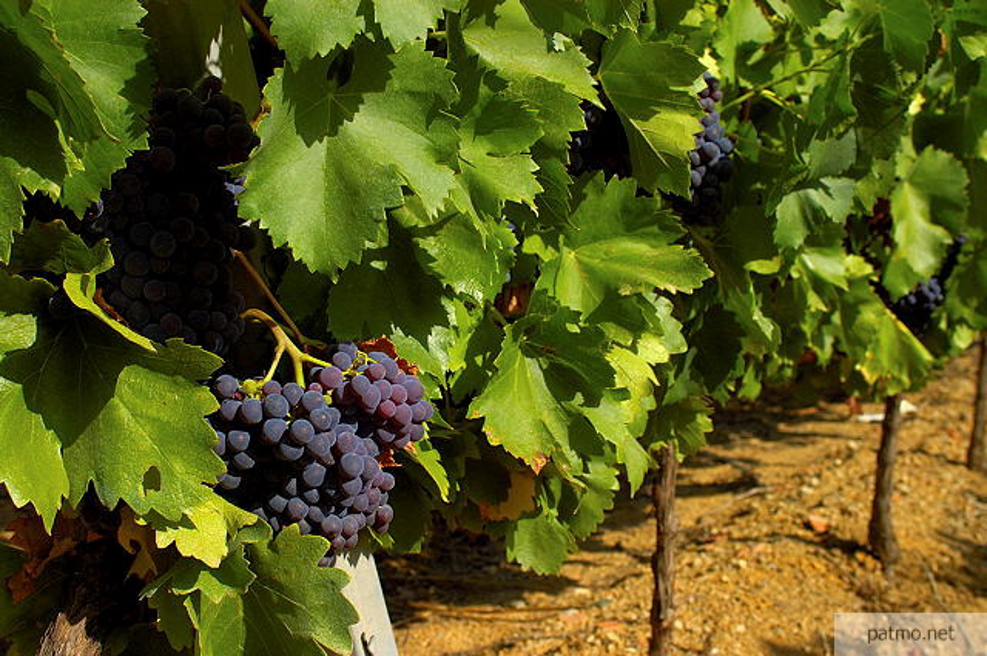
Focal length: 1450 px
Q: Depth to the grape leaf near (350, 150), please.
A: 974 mm
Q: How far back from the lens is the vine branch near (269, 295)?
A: 1084 mm
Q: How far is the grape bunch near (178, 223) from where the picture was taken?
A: 990 mm
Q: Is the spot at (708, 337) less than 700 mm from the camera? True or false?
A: False
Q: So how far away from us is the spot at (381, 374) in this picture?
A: 1046 mm
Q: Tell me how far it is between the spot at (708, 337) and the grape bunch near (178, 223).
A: 740 mm
